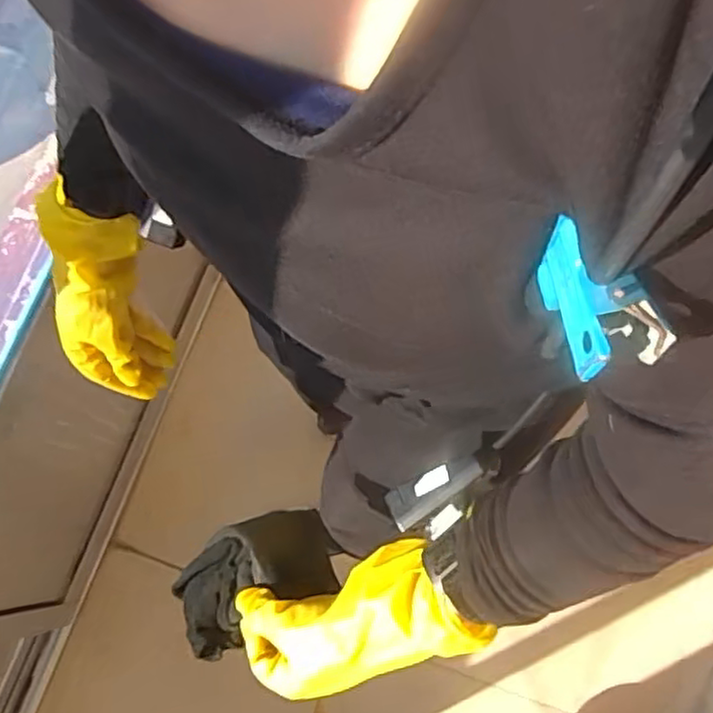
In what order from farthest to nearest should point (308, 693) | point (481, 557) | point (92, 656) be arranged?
point (92, 656) > point (308, 693) > point (481, 557)

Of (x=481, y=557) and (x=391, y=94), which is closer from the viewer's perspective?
(x=391, y=94)

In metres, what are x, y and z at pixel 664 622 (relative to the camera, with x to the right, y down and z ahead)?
(0.557, 0.480, 1.243)

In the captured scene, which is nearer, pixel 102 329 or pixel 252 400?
pixel 102 329

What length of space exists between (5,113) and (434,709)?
176.5 cm

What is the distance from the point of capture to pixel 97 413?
1.093 meters

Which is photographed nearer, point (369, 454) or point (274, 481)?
point (369, 454)

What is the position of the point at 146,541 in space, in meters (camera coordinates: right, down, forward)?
(-0.370, 0.325, 1.212)

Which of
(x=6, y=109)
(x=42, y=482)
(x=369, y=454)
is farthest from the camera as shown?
(x=6, y=109)

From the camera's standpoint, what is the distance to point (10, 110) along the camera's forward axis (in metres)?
1.831

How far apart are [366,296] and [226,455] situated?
1.110 meters

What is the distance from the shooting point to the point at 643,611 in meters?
1.262

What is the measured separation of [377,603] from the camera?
40.4 cm

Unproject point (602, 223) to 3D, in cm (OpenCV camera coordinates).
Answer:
(4.8, -2.6, 13.5)

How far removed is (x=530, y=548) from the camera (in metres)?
0.361

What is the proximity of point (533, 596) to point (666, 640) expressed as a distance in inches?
41.47

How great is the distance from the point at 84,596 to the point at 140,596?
0.436 ft

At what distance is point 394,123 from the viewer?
14.3cm

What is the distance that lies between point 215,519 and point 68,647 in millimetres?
352

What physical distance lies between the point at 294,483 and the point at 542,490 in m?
0.953

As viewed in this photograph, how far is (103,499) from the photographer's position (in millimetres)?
1197

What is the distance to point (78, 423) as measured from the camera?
1053 mm

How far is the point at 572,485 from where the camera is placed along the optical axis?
352mm
